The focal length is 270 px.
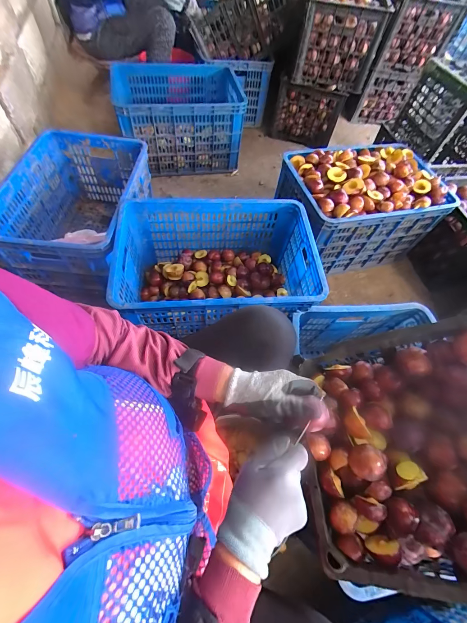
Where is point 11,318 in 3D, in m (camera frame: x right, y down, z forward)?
(-0.160, 0.005, 0.197)

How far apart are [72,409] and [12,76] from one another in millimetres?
1329

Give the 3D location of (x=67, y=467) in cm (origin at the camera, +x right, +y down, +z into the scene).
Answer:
(-11.5, 10.8, 18.9)

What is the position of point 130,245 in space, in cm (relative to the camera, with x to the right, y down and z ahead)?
(-30.6, -19.6, 81.5)

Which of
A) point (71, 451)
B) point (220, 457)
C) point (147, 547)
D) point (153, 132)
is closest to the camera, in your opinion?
point (71, 451)

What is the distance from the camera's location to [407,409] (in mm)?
492

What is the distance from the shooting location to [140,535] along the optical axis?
0.219m

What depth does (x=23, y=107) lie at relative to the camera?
1.015m

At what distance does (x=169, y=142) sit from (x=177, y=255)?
1.954 ft

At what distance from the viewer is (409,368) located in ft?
1.661

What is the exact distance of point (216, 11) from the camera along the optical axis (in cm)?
111.8

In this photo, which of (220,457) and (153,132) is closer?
(220,457)

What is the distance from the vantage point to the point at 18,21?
3.479ft

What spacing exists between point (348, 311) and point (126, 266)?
1.995 feet

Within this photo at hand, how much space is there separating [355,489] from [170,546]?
33.3 cm

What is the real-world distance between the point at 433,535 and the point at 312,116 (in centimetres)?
147.9

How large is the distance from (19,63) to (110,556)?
1520mm

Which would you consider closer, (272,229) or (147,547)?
(147,547)

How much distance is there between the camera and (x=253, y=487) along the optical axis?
0.301 m

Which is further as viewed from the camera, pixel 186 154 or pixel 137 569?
pixel 186 154

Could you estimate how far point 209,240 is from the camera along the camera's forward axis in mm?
957

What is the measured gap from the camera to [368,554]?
1.303ft

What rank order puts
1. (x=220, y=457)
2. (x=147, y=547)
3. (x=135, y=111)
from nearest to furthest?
1. (x=147, y=547)
2. (x=220, y=457)
3. (x=135, y=111)
